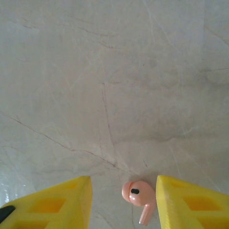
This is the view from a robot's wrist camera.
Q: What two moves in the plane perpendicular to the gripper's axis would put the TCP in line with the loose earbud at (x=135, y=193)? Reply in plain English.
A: To face the loose earbud at (x=135, y=193) head-on, the hand should translate 0.9 centimeters right and 3.0 centimeters down.
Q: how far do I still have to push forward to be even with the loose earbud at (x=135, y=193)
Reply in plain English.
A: Counting only the direction the gripper points, the loose earbud at (x=135, y=193) is ahead of the jaw tips by 2.1 centimeters.
